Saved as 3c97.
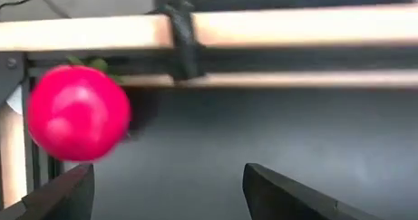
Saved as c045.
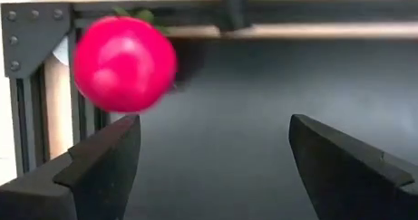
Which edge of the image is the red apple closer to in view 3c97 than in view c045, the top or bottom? Bottom.
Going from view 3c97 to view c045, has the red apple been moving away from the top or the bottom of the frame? The bottom.
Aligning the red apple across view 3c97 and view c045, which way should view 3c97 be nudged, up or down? Up.
